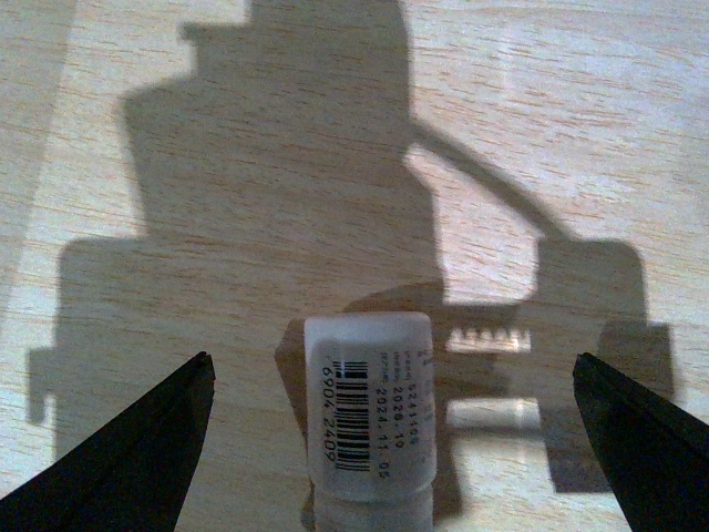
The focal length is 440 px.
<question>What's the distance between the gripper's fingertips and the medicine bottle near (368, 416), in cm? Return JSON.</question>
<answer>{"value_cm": 1.4}</answer>
